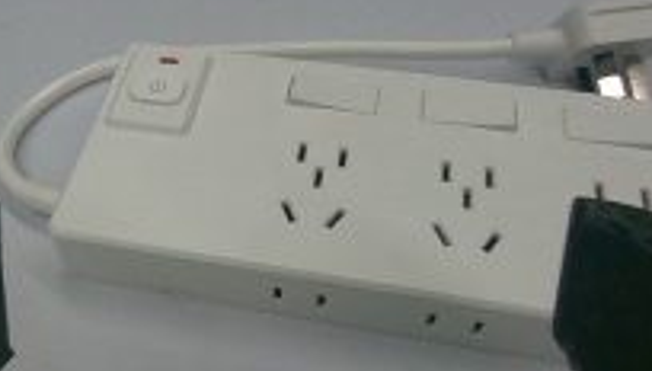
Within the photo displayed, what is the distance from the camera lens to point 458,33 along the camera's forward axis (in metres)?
0.297

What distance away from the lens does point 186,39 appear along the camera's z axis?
0.941 feet

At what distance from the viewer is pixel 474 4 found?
30.9 cm

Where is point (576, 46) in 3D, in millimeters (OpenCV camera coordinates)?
(85, -48, 255)

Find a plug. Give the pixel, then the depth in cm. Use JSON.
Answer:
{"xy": [602, 33], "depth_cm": 25.2}

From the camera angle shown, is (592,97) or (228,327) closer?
(228,327)

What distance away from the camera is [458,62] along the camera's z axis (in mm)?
284

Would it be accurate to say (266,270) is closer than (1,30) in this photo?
Yes

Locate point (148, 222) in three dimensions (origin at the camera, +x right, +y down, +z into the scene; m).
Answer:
(-0.053, 0.011, 0.201)

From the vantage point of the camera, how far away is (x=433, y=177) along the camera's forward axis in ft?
0.713

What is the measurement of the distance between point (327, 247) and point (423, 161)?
1.73 inches

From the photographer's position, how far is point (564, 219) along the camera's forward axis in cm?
21.1

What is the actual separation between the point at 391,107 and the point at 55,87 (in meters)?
0.128

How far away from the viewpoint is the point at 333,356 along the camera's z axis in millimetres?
206

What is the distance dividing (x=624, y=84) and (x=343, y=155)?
108mm

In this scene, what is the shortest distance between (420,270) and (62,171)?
5.13 inches

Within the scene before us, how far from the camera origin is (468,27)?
0.985 ft

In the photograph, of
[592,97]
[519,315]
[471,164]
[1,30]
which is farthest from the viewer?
[1,30]

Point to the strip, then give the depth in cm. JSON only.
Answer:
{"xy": [433, 206], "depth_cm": 21.1}
